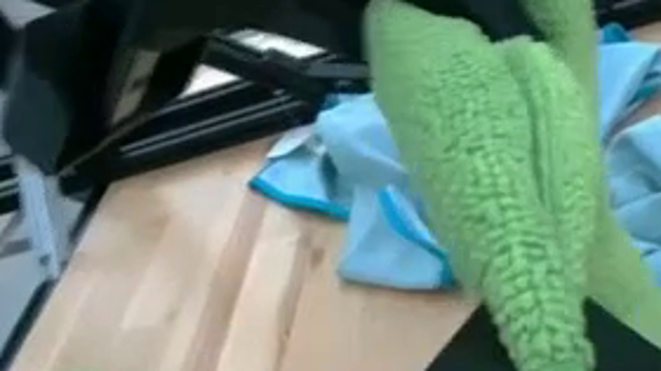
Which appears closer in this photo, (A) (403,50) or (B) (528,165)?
(B) (528,165)

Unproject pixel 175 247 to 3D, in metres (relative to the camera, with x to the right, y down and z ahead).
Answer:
(-0.111, 0.046, 0.583)

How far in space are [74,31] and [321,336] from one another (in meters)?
0.29

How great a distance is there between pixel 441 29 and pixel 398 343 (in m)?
0.30

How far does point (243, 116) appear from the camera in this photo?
644 millimetres

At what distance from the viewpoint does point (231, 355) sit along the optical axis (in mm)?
468

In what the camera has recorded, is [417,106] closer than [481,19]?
Yes

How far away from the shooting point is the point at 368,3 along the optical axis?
148 mm

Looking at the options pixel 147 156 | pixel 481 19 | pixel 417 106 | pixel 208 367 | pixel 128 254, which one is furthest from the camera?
pixel 147 156

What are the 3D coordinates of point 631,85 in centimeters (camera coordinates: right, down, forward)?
(17.9, -6.0, 43.3)

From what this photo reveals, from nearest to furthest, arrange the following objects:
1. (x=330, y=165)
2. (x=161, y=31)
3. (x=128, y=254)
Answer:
(x=161, y=31) < (x=330, y=165) < (x=128, y=254)

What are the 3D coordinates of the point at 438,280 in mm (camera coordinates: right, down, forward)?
(60, 52, 413)

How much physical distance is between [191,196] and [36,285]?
0.448ft

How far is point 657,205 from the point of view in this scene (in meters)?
0.33

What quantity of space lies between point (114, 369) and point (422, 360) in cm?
22.0

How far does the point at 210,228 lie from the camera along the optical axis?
1.903 feet

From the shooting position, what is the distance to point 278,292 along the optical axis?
19.31 inches

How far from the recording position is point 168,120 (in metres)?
0.70

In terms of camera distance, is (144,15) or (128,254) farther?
(128,254)

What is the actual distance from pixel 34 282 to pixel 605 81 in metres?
0.46

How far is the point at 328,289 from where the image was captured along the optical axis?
47.0 cm

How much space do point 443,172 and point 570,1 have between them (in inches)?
2.79

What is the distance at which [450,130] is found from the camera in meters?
0.10
